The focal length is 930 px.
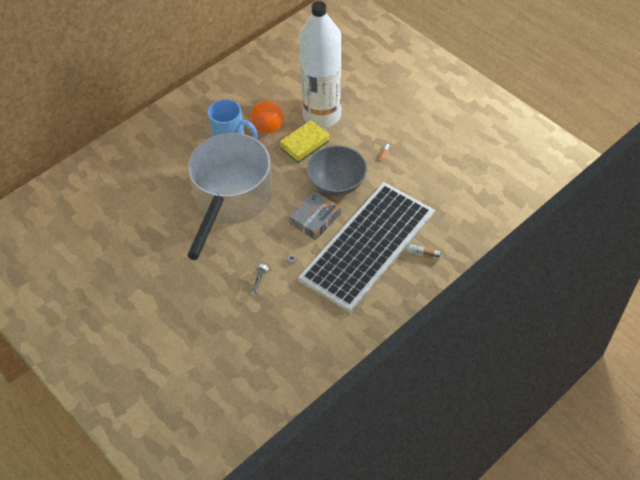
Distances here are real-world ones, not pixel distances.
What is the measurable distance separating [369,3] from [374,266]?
2.653 feet

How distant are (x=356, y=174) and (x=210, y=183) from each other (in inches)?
12.38

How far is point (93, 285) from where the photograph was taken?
184.9 cm

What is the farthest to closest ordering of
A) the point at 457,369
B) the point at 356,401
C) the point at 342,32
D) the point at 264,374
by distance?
the point at 342,32 > the point at 264,374 > the point at 457,369 > the point at 356,401

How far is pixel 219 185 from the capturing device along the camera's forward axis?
1987 mm

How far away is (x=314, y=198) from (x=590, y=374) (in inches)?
39.74

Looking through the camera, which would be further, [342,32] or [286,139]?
[342,32]

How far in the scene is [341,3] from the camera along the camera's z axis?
2.328 m

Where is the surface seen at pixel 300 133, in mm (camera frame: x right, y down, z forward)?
(-43, -235, 2041)

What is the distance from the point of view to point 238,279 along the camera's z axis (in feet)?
6.071

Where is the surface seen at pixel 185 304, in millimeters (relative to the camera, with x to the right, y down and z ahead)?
(-264, 127, 1819)

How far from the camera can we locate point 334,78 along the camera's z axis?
1.975 meters

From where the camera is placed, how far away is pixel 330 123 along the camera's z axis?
2079 millimetres

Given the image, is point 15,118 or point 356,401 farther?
point 15,118

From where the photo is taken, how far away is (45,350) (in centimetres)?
176.5

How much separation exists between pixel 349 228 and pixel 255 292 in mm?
240

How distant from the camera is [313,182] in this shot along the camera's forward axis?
192.8 centimetres
